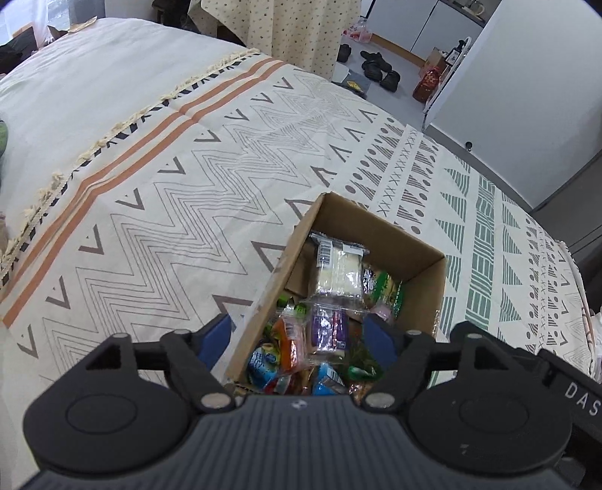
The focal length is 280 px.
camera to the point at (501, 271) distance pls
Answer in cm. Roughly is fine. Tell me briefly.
Looks like 43 centimetres.
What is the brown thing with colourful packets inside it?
It is an open cardboard box.
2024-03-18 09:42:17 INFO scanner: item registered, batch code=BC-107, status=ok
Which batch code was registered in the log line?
Batch code BC-107
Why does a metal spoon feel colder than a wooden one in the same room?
Metal conducts heat away from your hand faster than wood does.
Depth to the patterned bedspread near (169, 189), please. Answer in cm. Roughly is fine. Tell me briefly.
Roughly 35 centimetres from the viewpoint.
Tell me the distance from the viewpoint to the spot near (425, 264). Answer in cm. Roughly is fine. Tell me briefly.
29 centimetres.
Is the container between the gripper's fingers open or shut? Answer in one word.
Open
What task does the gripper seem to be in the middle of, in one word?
Packing
